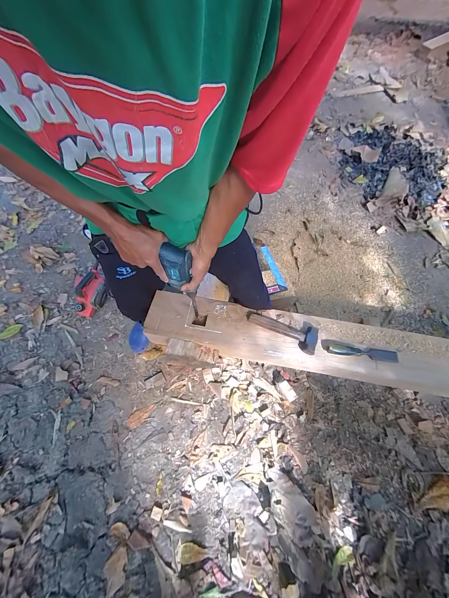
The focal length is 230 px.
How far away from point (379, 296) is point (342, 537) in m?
1.06

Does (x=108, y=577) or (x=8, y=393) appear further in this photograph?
(x=8, y=393)

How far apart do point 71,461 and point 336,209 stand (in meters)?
1.94

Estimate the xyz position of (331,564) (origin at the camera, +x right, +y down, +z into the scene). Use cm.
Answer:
(37.2, 92.2, 79.4)

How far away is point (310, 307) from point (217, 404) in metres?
0.68

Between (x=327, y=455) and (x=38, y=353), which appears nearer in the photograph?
(x=327, y=455)

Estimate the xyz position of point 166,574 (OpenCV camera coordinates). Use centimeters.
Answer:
(-19.9, 94.6, 78.6)

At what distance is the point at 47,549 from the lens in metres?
0.83

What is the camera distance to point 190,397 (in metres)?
1.05

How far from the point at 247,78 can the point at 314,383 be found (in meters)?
1.13

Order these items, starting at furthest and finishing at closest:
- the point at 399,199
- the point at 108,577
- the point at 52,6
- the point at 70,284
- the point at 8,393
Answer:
the point at 399,199
the point at 70,284
the point at 8,393
the point at 108,577
the point at 52,6

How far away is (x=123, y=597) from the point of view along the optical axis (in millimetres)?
766

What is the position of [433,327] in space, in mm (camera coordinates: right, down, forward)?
(1056, 145, 1160)

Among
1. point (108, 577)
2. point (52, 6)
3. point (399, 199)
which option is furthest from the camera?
point (399, 199)

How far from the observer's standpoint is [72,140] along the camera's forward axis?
0.746 ft

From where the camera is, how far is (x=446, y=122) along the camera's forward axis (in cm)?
180.1

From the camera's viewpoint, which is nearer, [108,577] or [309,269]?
[108,577]

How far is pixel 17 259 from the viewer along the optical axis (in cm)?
133.1

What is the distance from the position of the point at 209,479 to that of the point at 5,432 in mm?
901

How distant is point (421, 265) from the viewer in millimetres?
1331

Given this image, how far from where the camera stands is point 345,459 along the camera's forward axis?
3.065 ft

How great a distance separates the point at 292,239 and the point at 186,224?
3.617 feet

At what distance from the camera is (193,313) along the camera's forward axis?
81.7 centimetres
